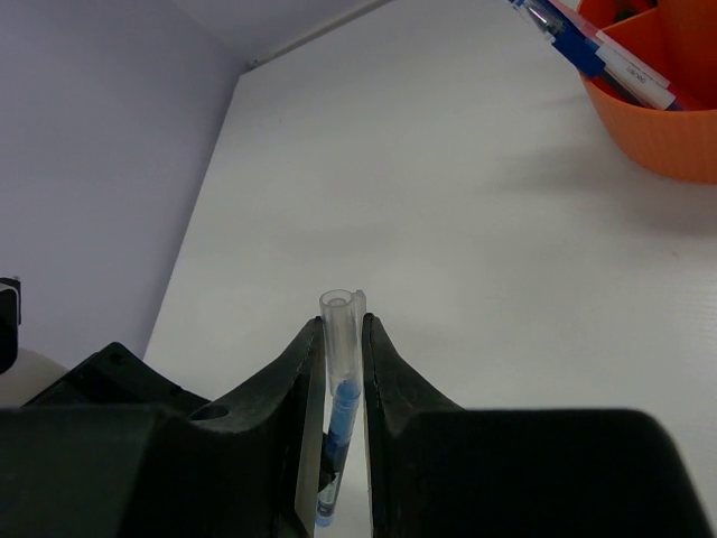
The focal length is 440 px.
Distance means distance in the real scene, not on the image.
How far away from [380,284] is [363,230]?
0.068m

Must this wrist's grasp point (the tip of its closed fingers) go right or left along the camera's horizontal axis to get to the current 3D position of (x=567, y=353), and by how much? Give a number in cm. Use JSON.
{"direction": "right", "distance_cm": 14.1}

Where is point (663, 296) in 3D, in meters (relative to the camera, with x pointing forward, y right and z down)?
(0.264, 0.183, 0.015)

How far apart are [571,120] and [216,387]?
468 millimetres

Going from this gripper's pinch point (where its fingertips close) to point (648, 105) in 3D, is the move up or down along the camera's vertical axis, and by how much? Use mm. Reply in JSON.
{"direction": "up", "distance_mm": 108}

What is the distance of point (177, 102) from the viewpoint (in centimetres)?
73.5

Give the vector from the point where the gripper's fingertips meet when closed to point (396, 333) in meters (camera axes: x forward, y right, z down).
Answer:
(0.237, 0.036, 0.034)

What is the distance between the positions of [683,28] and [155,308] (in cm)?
73.2

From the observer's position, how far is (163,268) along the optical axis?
72.9cm

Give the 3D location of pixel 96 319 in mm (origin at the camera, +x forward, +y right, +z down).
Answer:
(660, -397, 72)

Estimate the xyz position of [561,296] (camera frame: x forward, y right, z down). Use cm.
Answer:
(30.4, 13.9, 1.7)

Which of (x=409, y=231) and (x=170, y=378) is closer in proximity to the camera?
(x=409, y=231)

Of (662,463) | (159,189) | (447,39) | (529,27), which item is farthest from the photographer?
(159,189)

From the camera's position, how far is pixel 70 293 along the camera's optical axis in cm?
63.4

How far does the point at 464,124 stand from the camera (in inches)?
16.23

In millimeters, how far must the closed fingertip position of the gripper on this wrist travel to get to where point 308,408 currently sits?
60

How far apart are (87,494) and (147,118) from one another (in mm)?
787

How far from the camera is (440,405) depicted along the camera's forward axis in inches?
3.07

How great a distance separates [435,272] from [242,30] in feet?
2.053

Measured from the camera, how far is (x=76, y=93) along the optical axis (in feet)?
2.065

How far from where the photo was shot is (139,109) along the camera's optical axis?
27.23 inches

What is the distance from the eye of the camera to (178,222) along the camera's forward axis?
744 mm

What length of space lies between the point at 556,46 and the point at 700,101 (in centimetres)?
8.2

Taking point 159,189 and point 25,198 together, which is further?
point 159,189

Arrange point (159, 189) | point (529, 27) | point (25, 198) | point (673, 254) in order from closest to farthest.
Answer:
point (673, 254)
point (529, 27)
point (25, 198)
point (159, 189)

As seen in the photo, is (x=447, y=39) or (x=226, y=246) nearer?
(x=447, y=39)

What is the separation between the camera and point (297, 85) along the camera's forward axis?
0.646 meters
